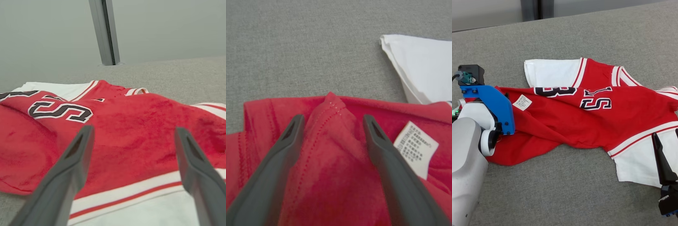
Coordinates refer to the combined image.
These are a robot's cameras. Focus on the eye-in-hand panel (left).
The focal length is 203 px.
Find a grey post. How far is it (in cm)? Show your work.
Location: (102, 20)
Opposite edges: (92, 20), (114, 16)
Apparent span = sqrt((114 - 92)^2 + (20 - 16)^2) = 22 px
Real span ≈ 6.6 cm
Distance from the camera = focal length * real span / apparent span = 203 * 6.6 / 22 = 60.9 cm
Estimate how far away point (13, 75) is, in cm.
73.2
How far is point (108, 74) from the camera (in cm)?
36.6
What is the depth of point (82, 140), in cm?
9.3
